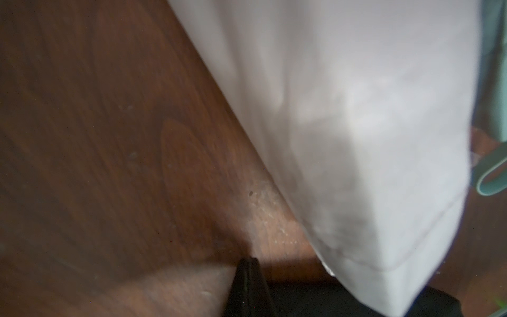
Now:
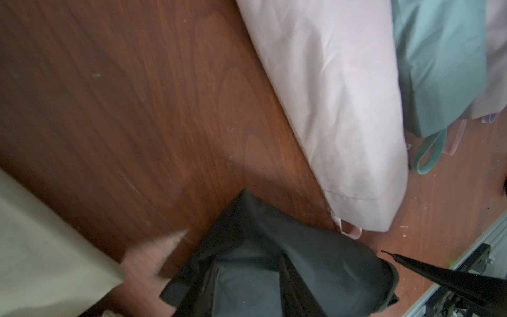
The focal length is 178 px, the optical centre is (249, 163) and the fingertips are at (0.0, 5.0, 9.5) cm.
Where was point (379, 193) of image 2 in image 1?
[389, 261]
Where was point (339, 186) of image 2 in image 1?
[314, 226]
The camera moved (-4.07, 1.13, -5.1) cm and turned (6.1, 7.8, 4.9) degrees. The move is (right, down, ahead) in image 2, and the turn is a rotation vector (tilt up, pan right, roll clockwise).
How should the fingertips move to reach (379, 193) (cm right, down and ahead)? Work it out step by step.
Match in image 1: (389, 261)
Lens distortion: small
Without the rotation = (389, 261) rotated by (-6.1, -7.8, -4.9) degrees = (368, 265)
Disparity in y = 265 - 193 = 72 px
Pixels from centre = 265 - 163 = 102 px
Depth = (focal length * move down - pixels from centre * move ahead) / disparity = (178 * 1.13 - 102 * (-5.1)) / 72 = (201.14 - (-520.2)) / 72 = 721.34 / 72 = 10.0 cm
Right of the camera = (x - centre x) * depth / focal length = (379 - 249) * 10.0 / 178 = 7.3 cm
Down from the camera = (y - centre y) * depth / focal length = (193 - 163) * 10.0 / 178 = 1.7 cm
From the fingertips = (right, down, depth) - fingertips = (7.3, 1.7, 10.0) - (0.0, 5.0, 9.5) = (7.3, -3.3, 0.5) cm
Between the fingers? no
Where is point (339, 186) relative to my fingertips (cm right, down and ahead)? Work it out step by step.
Match in image 1: (314, 226)
Lens distortion: small
Without the rotation = (314, 226) rotated by (-6.1, -7.8, -4.9) degrees = (296, 240)
Disparity in y = 240 - 186 = 54 px
Pixels from centre = 240 - 163 = 77 px
Depth = (focal length * move down - pixels from centre * move ahead) / disparity = (178 * 1.13 - 77 * (-5.1)) / 54 = (201.14 - (-392.7)) / 54 = 593.84 / 54 = 11.0 cm
Right of the camera = (x - centre x) * depth / focal length = (339 - 249) * 11.0 / 178 = 5.6 cm
Down from the camera = (y - centre y) * depth / focal length = (186 - 163) * 11.0 / 178 = 1.4 cm
From the fingertips = (right, down, depth) - fingertips = (5.6, 1.4, 11.0) - (0.0, 5.0, 9.5) = (5.6, -3.6, 1.5) cm
Between the fingers? no
